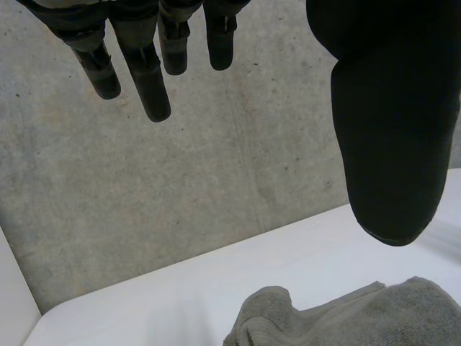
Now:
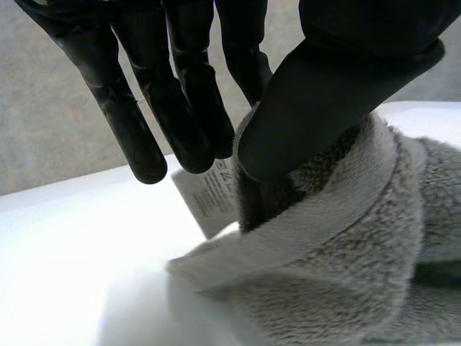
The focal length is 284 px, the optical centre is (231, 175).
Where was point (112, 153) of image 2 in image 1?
[166, 251]
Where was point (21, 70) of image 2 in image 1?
[87, 184]
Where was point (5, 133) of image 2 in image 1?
[72, 242]
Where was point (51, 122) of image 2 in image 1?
[112, 227]
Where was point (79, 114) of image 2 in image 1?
[137, 217]
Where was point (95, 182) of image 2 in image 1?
[154, 286]
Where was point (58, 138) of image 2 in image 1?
[119, 241]
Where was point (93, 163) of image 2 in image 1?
[150, 262]
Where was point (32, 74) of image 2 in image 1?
[96, 187]
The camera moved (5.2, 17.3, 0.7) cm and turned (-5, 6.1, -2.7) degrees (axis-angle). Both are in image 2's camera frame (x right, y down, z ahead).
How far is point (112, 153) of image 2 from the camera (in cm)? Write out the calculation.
Match in image 1: (166, 251)
Lens distortion: small
With the camera's turn undone = (166, 251) rotated by (5, -6.1, 2.7) degrees = (132, 223)
Shift in y = 223 − 153 = 70 px
Pixels from centre = 223 − 175 = 48 px
Depth = (focal length × move down − pixels from centre × move ahead) / shift = (284 × 17.3 − 48 × 0.7) / 70 = (4913.2 − 33.6) / 70 = 4879.6 / 70 = 69.7 cm
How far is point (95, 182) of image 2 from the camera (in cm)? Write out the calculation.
Match in image 1: (154, 286)
Lens distortion: small
With the camera's turn undone = (154, 286) rotated by (5, -6.1, 2.7) degrees = (119, 257)
Shift in y = 257 − 182 = 75 px
Pixels from centre = 257 − 175 = 82 px
Depth = (focal length × move down − pixels from centre × move ahead) / shift = (284 × 17.3 − 82 × 0.7) / 75 = (4913.2 − 57.4) / 75 = 4855.8 / 75 = 64.7 cm
